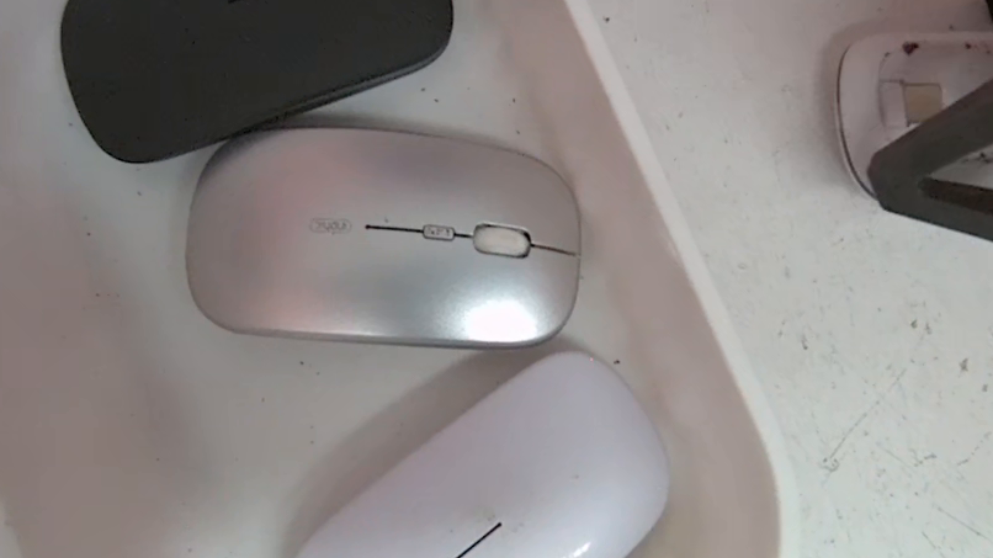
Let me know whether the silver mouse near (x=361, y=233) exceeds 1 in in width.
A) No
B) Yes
B
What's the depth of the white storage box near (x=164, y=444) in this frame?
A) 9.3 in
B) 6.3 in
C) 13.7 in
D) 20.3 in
A
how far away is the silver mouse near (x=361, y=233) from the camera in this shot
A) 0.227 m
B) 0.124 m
A
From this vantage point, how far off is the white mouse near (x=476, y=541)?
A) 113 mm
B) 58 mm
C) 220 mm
C
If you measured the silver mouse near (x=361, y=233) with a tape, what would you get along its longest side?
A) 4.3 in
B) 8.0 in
A
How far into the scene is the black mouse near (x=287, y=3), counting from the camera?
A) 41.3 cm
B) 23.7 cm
B
